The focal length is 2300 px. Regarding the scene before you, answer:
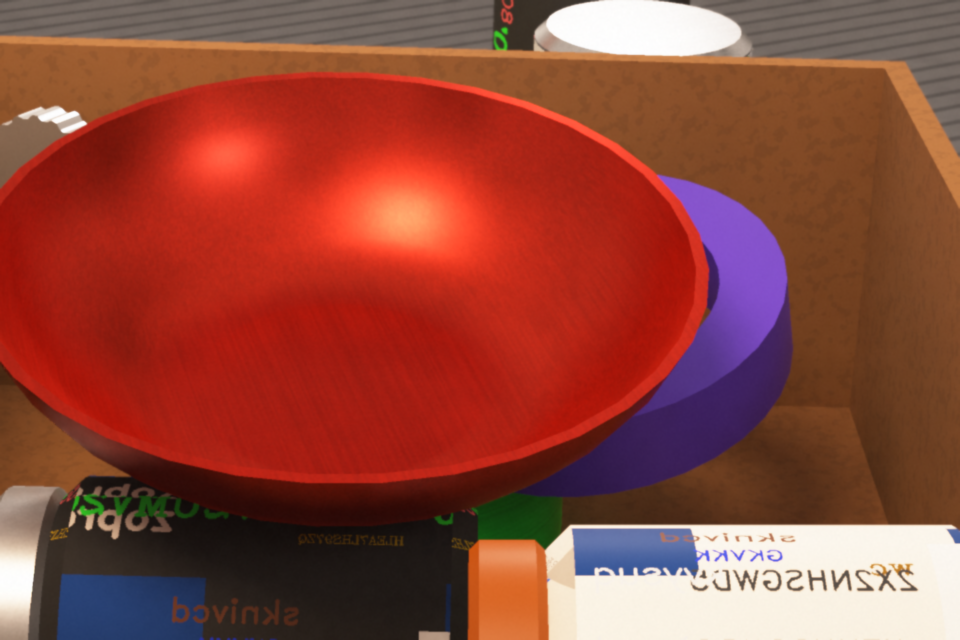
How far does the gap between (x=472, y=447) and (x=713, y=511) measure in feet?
0.537

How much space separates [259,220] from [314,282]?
0.89 inches

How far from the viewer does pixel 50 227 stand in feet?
1.871

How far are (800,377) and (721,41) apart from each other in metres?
0.115

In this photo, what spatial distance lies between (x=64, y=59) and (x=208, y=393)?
191 mm

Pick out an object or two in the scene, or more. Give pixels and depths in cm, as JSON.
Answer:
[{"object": "bowl", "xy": [342, 293], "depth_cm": 59.9}]

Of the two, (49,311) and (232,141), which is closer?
(49,311)

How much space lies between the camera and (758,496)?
703 millimetres

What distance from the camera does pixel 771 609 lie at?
42.6 centimetres

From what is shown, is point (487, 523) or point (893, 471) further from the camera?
point (893, 471)

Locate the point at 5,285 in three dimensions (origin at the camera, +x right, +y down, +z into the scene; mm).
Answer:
(-112, -8, 544)

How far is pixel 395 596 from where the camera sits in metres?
0.517

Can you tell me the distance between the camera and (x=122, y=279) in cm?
58.1

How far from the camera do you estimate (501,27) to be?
862mm

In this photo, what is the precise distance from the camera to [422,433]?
1.813ft

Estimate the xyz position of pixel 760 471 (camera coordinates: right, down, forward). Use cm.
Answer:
(8.7, 4.7, 71.8)

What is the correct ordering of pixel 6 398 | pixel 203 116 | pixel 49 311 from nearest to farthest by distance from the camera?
pixel 49 311 < pixel 203 116 < pixel 6 398

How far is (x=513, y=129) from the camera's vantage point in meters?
0.605
